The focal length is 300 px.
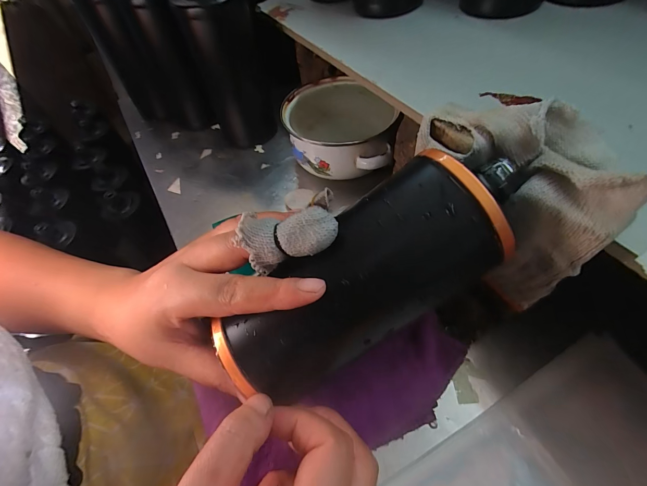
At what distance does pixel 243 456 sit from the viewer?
0.447 ft

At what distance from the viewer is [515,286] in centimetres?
20.5

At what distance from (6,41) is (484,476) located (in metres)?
1.993

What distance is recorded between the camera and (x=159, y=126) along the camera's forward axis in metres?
0.482

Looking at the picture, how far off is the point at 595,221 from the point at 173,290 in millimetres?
216

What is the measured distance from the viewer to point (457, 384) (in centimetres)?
24.0

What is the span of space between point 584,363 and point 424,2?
39.1 cm

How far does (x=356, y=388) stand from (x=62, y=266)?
0.268 meters

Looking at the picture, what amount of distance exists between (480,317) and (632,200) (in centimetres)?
14.0

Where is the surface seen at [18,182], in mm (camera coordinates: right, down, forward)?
(-710, -141, 706)

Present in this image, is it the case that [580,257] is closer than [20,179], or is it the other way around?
[580,257]

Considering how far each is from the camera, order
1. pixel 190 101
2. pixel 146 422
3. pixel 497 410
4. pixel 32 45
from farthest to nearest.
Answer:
pixel 32 45 → pixel 190 101 → pixel 146 422 → pixel 497 410

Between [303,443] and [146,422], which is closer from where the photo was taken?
[303,443]

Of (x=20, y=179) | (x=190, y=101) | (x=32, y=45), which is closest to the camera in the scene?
(x=190, y=101)

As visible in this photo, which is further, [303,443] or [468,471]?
[468,471]

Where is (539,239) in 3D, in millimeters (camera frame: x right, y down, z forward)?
(121, -2, 170)

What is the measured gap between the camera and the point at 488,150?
0.183 metres

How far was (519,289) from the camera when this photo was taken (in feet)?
0.667

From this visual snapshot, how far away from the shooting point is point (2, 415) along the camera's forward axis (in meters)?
0.170

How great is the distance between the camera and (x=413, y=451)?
0.220 m

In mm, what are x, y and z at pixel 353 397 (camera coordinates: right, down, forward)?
(20, 103, 203)

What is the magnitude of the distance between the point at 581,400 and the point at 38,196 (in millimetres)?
894

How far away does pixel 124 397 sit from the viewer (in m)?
0.279
